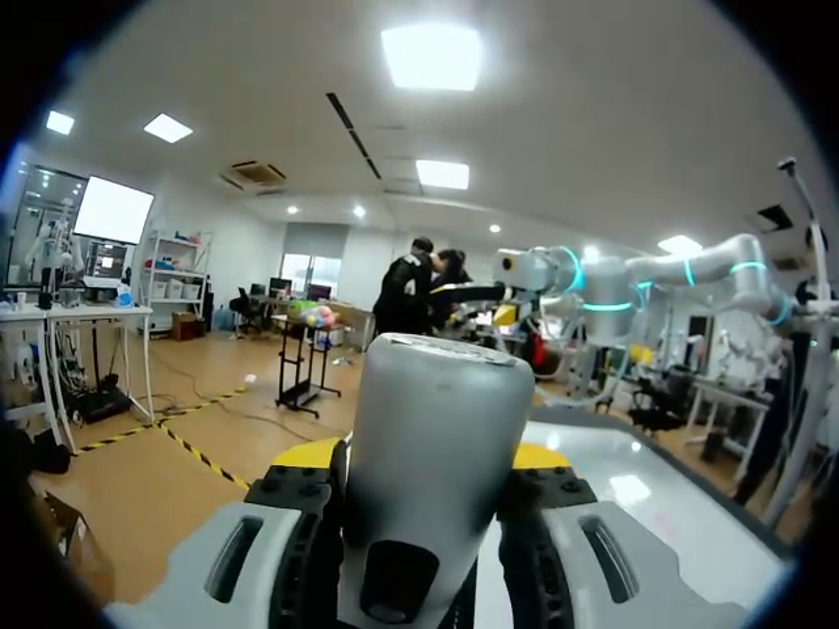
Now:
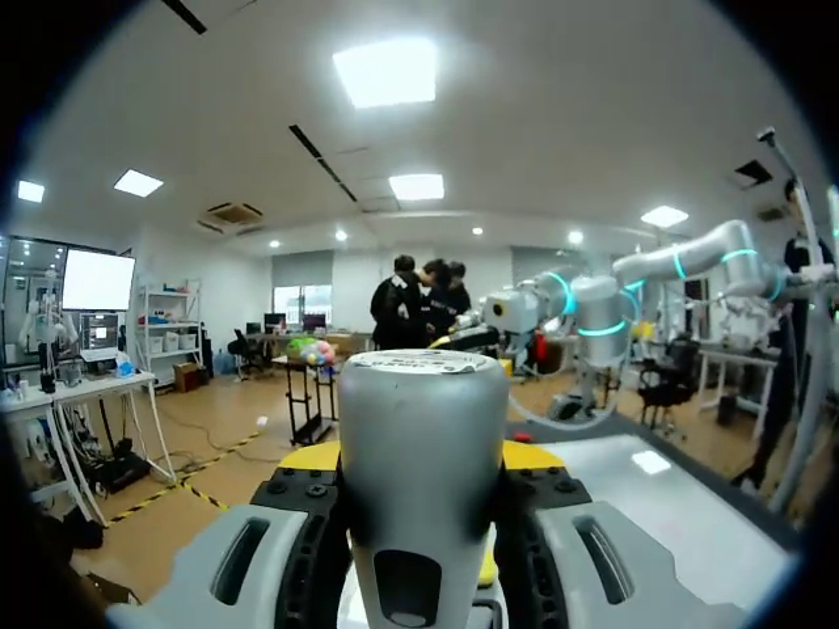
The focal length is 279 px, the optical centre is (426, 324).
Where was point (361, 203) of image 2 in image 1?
[384, 182]
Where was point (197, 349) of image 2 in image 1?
[198, 300]
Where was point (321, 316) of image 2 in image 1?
[327, 288]
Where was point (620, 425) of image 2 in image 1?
[615, 425]
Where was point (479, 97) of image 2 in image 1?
[517, 95]
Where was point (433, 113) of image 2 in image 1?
[470, 104]
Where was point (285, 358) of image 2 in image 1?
[284, 317]
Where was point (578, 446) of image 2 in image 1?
[568, 429]
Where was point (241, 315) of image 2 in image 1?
[248, 275]
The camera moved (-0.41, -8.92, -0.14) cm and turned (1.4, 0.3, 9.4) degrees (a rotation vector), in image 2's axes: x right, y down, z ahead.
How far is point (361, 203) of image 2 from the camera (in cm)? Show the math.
Same point in image 1: (384, 182)
Lens distortion: too large to triangulate
Estimated depth ≈ 346.7 cm
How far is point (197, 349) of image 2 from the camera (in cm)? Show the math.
Same point in image 1: (198, 300)
Lens distortion: too large to triangulate
Estimated depth ≈ 331.4 cm
